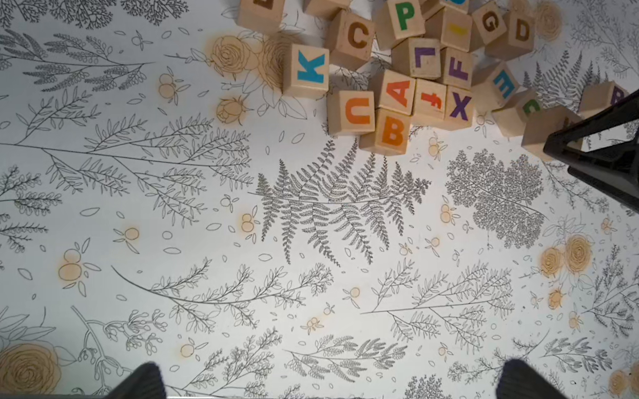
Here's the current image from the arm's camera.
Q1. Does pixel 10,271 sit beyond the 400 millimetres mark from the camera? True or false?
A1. false

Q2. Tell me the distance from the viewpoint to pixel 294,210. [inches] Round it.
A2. Close to 11 inches.

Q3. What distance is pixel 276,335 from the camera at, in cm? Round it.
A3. The depth is 29 centimetres.

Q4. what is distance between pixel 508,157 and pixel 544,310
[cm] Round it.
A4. I'd say 16 centimetres.

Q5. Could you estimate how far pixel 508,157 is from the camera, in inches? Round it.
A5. Roughly 14 inches.

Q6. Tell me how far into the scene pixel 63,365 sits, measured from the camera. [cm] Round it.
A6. Around 24 centimetres.

